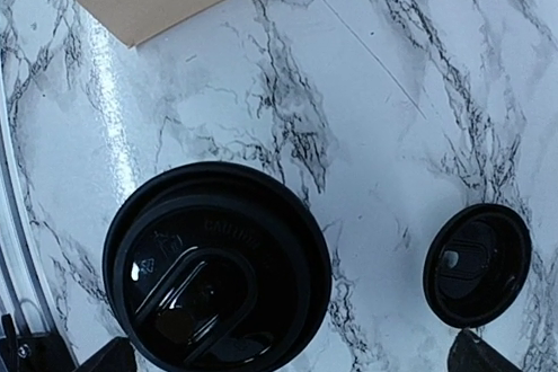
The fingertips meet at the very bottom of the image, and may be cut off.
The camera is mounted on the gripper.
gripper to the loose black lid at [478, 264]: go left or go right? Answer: Right, judging by the image.
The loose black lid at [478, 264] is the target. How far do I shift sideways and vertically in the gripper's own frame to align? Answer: It's 5.4 inches right and 3.4 inches down.
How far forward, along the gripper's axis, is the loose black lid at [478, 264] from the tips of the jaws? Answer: Around 5.3 inches to go.
